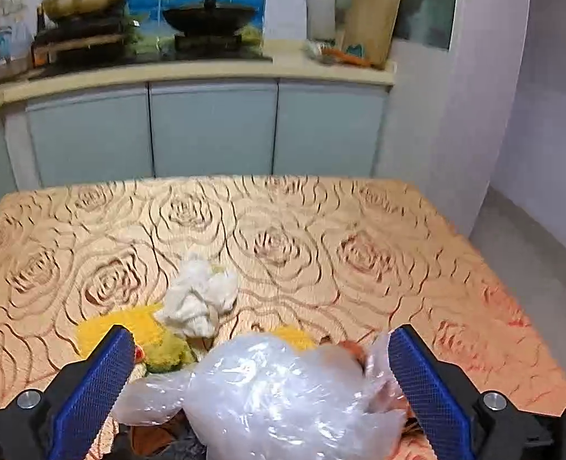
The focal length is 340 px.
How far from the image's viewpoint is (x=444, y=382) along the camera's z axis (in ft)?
0.251

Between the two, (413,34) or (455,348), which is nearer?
(455,348)

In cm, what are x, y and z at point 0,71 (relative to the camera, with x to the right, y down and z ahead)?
(-94.5, -55.5, 77.0)

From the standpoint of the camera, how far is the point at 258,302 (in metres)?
0.293

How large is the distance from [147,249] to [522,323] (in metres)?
0.410

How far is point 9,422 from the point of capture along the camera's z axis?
49mm

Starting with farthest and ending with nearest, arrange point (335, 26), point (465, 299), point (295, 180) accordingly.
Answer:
point (335, 26) → point (295, 180) → point (465, 299)

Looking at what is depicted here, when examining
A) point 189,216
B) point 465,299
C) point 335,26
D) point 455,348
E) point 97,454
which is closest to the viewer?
point 97,454

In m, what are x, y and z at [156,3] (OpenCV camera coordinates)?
(-0.492, -0.921, 1.088)

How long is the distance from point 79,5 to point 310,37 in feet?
3.173

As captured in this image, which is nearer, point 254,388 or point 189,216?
point 254,388

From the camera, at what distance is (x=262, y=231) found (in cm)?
38.1

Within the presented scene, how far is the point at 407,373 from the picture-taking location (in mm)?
94

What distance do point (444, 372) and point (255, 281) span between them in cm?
24.5

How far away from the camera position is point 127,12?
106.6 centimetres

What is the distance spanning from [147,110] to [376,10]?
0.809 m

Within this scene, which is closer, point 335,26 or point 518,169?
point 335,26

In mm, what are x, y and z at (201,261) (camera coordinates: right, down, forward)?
(-70, 27, 288)

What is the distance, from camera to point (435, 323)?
0.289 m

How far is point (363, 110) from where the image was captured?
104.4 cm

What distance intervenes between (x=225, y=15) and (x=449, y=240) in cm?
92.2

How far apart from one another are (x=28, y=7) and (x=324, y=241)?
1479 millimetres

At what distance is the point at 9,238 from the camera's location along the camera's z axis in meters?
0.322
